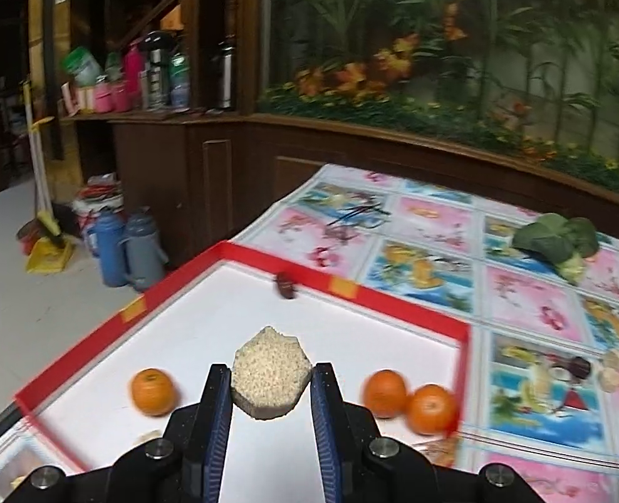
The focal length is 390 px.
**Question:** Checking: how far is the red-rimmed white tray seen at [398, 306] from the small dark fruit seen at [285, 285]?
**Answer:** 4.2 in

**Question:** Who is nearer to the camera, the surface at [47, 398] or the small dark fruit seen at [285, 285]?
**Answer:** the surface at [47, 398]

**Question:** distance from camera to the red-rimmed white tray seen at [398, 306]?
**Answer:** 13.5 in

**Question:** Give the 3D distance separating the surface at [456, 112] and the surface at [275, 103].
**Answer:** 27.5 in

